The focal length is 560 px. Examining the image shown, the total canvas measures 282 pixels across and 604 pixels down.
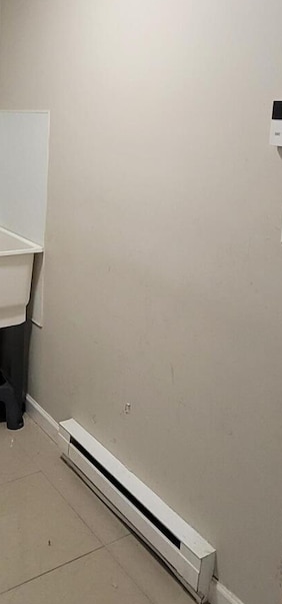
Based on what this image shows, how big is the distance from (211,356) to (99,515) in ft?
2.84

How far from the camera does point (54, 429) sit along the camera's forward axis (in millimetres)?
2716

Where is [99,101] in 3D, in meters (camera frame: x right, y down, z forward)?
(-0.16, -0.77, 2.05)

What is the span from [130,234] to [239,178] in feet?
1.89

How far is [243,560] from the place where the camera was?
175 cm

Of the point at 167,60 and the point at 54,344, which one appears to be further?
the point at 54,344

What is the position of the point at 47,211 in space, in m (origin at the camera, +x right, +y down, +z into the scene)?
(-0.42, -0.42, 2.52)

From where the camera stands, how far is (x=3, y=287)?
99.5 inches

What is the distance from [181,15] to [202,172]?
50 cm

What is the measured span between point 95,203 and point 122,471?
0.99 m

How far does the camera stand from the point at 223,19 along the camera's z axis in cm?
148

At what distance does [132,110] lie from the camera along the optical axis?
188cm

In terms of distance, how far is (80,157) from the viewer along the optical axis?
7.26ft

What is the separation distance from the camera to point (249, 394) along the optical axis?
1623 mm

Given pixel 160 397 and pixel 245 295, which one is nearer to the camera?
pixel 245 295

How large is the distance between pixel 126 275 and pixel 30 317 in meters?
0.91

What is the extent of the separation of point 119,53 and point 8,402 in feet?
5.44

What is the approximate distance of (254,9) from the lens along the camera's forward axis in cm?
138

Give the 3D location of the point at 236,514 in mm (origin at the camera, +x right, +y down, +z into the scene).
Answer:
(276, 585, 1739)

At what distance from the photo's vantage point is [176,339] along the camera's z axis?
6.10ft

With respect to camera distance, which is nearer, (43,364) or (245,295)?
(245,295)

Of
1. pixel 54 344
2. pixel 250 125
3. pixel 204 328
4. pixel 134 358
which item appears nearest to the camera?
pixel 250 125

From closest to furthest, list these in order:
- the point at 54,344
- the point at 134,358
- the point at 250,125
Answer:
the point at 250,125
the point at 134,358
the point at 54,344
